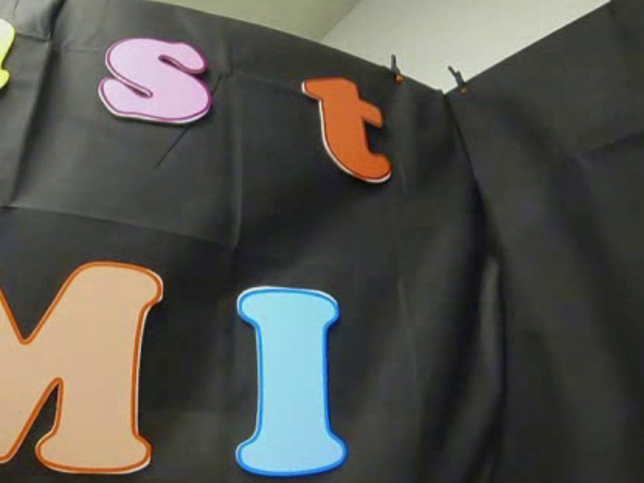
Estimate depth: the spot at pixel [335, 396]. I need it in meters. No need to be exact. About 0.73 m.
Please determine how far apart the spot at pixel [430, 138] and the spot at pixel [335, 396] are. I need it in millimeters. About 737 mm.
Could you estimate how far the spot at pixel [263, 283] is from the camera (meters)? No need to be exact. About 0.75 m.
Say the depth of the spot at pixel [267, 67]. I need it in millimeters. About 994 mm.
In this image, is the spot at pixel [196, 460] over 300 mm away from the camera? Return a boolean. True
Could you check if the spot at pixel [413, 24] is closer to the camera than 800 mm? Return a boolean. False
